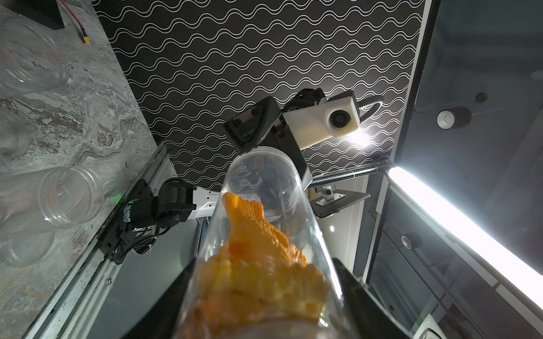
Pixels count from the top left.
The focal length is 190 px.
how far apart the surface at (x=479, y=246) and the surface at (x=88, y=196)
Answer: Around 83.9 centimetres.
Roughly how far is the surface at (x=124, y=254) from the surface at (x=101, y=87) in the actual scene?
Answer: Around 36.2 centimetres.
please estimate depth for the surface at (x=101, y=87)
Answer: Around 44.5 centimetres.
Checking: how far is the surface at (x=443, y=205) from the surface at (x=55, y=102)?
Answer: Around 99.5 centimetres.
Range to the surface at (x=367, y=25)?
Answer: Around 60.2 centimetres.
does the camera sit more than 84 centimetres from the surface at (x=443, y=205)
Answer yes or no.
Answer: No.
